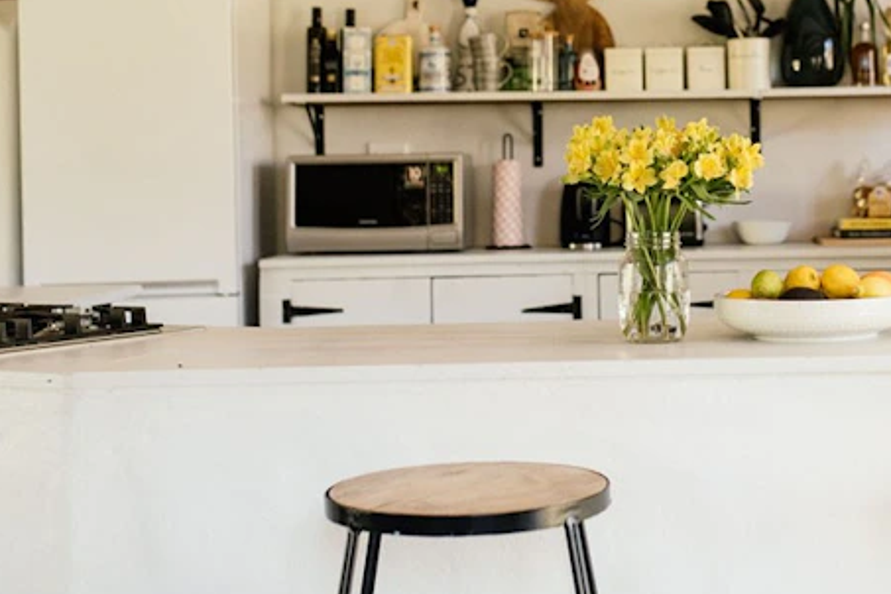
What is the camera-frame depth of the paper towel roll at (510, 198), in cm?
492.6
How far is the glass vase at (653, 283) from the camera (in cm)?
243.9
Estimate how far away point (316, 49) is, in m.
4.984
